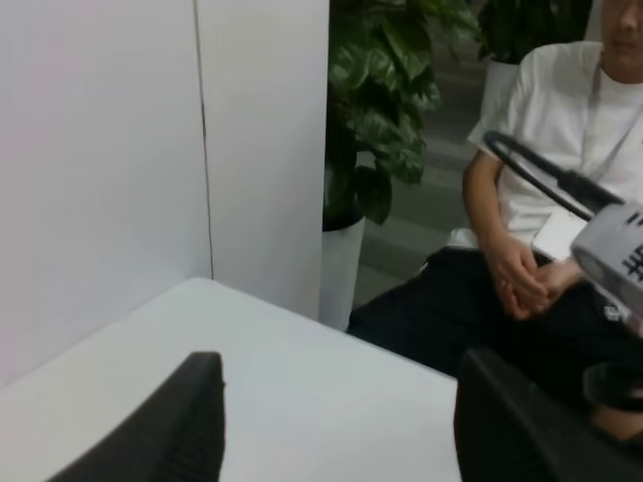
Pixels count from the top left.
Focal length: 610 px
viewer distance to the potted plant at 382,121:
132cm.
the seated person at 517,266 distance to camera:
100cm.
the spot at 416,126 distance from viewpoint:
140cm.
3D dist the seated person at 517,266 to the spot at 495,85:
203cm.
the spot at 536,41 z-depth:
260cm.
